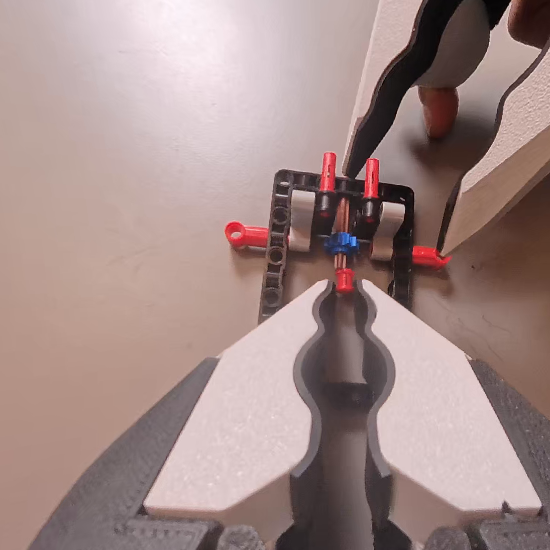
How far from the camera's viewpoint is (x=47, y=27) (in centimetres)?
20.4

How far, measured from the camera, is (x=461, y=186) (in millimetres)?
121

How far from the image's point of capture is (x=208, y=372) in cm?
9.4

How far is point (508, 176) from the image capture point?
0.11 m

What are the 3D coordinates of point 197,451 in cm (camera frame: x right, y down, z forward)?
(-1.3, 3.2, 7.4)

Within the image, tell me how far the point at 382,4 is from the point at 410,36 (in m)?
0.02

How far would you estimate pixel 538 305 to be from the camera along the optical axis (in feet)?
0.50

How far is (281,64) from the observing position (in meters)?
0.20

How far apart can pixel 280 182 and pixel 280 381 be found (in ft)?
0.32

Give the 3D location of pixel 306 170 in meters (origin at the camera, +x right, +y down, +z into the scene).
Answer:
(0.016, -0.043, 0.179)

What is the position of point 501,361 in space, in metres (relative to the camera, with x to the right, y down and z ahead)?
(0.091, 0.035, 0.145)

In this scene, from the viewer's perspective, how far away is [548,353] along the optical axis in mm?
146

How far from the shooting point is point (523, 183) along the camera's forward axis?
0.371ft

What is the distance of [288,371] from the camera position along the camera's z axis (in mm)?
90
